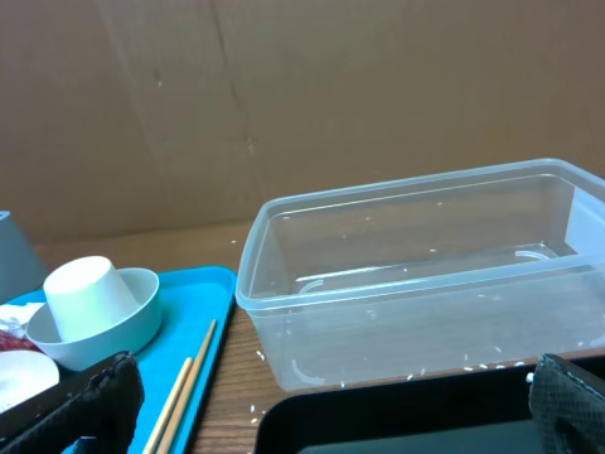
How far are pixel (561, 90) and pixel (198, 188) from each other?
A. 76.1 centimeters
B. 53.9 centimeters
C. 38.2 centimeters
D. 107.5 centimeters
B.

What is the distance between the camera and pixel (374, 217)?
A. 43.1 centimeters
B. 22.2 centimeters
A.

State how much farther from the camera pixel (262, 197) is than pixel (308, 269).
A. 37.9 centimeters
B. 8.7 centimeters
C. 18.2 centimeters
C.

Tell me how far into the scene pixel (561, 90) sits, measured from the camera.
A. 51.9 centimeters
B. 86.5 centimeters
C. 31.2 centimeters
A.

Under 10 centimeters from the camera, pixel (565, 322)?
A. No
B. Yes
A.

Tell me the depth offset from pixel (487, 294) to pixel (198, 188).
A. 108.7 centimeters
B. 64.2 centimeters
C. 37.9 centimeters
C.

Straight-line distance, pixel (565, 322) to pixel (374, 217)?
A. 20.3 centimeters
B. 10.3 centimeters
A.

